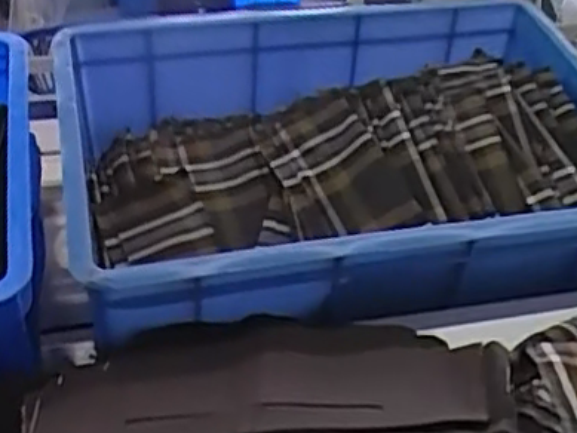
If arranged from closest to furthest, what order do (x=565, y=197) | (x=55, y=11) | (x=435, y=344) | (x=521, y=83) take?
(x=435, y=344) → (x=565, y=197) → (x=521, y=83) → (x=55, y=11)

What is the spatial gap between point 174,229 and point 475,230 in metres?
0.249

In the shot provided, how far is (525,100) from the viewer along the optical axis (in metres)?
0.838

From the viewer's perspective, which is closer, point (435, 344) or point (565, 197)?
point (435, 344)

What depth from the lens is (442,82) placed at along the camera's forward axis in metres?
0.831

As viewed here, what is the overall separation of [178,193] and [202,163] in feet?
0.178

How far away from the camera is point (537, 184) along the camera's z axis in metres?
0.774

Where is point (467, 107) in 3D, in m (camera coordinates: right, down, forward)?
(0.172, -0.104, 0.829)

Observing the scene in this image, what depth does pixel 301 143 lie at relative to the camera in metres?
0.780

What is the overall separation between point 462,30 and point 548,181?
29.4 centimetres

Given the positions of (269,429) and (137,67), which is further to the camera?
(137,67)

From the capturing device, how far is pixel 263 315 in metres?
0.677

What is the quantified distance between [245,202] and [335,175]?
0.087m

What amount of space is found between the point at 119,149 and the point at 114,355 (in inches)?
8.24

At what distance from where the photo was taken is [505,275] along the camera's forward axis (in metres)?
0.728

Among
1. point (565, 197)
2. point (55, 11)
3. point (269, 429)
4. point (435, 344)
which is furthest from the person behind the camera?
point (55, 11)

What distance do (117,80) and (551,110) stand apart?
0.419 meters

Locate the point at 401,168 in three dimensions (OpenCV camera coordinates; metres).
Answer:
(0.097, -0.041, 0.744)

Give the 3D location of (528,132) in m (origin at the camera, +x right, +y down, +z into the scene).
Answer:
(0.228, -0.080, 0.823)

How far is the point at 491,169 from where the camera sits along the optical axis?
2.520ft

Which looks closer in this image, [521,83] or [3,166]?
[3,166]

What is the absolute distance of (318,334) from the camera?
65.8 centimetres

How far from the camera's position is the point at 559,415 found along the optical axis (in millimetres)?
526
